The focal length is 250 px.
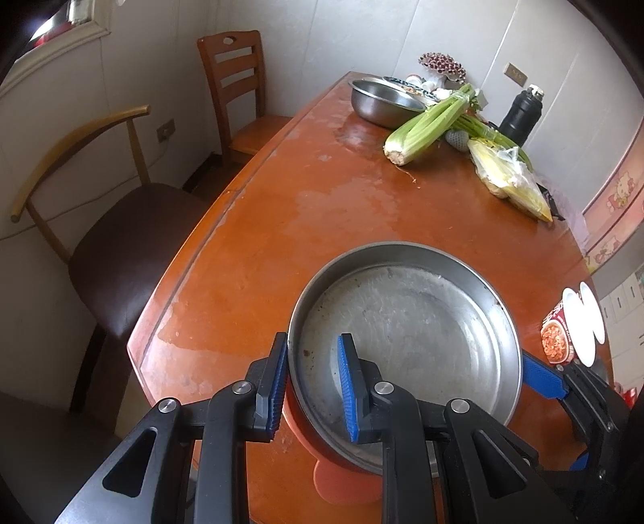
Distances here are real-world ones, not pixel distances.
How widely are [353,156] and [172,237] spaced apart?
47.7cm

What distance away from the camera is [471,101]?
0.382 meters

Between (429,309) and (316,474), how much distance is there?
0.119 m

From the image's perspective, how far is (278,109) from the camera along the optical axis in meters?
1.028

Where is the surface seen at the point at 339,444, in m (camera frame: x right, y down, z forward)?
(0.011, 0.082, 0.101)

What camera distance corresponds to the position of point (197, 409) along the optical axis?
7.0 cm

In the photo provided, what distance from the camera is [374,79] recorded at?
0.487m

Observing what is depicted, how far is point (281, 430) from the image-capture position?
0.453 feet

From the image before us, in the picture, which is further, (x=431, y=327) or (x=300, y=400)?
(x=431, y=327)

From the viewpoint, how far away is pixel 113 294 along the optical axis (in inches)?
17.23

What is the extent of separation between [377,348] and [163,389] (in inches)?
5.70

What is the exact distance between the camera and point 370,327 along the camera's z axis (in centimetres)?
13.9

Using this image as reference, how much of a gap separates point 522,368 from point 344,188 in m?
0.251

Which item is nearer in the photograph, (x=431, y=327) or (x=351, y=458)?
(x=351, y=458)

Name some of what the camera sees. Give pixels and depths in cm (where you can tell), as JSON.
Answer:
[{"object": "black flask", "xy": [523, 115]}, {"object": "steel basin", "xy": [383, 102], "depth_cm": 35.0}, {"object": "yellow bag", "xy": [510, 181], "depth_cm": 32.3}, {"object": "bench", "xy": [322, 209], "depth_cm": 25.0}, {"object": "shallow steel pan", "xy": [406, 335], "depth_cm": 13.8}]

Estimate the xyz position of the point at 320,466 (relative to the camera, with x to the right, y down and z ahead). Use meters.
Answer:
(0.001, 0.101, 0.104)

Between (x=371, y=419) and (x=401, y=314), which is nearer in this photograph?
(x=371, y=419)

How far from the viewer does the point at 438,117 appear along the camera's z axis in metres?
0.314
